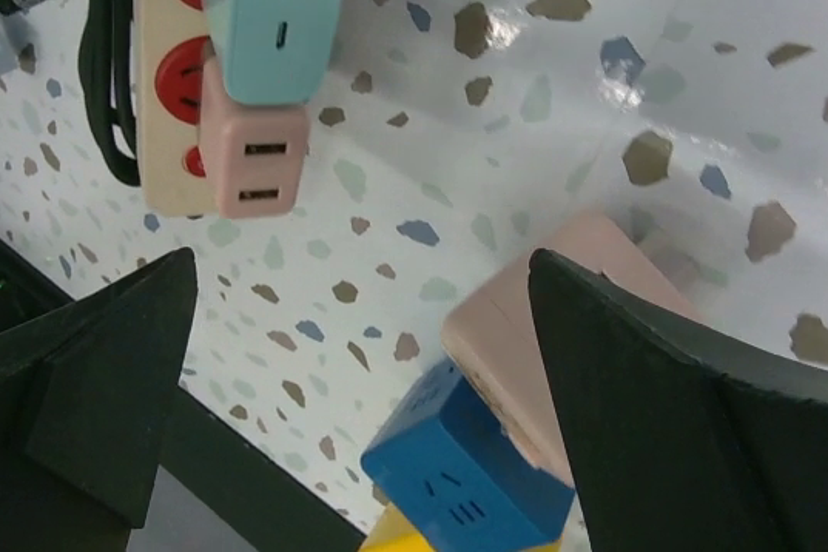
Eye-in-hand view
**Question:** To tow the red outlet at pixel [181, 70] toward the nearer side edge of the picture, do you pull it left?
**Answer:** yes

**Question:** To make the centring error on the red outlet worse, should the camera be rotated right or left?
**Answer:** right

